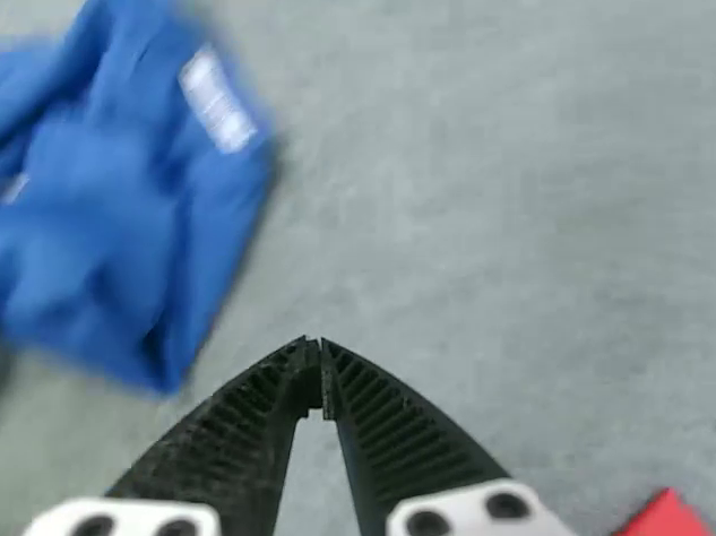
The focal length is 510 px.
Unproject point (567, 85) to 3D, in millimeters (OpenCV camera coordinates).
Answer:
(119, -104, 295)

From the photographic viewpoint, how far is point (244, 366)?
287 millimetres

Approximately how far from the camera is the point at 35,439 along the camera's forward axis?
283mm

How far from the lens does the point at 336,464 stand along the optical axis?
0.962ft

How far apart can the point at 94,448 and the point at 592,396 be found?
283 millimetres

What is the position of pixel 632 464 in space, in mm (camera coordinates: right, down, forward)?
(161, 115, 305)

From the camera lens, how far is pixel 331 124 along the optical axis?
0.282 metres

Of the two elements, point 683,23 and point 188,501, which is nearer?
point 188,501

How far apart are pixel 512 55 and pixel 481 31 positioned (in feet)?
0.074

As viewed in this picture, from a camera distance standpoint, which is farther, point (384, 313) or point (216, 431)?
point (384, 313)

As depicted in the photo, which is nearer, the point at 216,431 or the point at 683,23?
the point at 216,431

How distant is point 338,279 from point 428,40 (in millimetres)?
141

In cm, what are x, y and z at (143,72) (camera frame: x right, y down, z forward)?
(-11.6, -10.5, 27.6)

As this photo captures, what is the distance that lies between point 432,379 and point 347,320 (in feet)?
0.194

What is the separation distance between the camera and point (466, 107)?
0.944 feet

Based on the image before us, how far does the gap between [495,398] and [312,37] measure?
0.227 meters

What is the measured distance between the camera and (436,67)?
0.285 meters

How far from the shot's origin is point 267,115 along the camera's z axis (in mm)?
281

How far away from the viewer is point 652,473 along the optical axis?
1.006ft

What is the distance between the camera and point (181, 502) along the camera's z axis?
7.8cm

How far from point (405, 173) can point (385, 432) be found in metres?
0.206
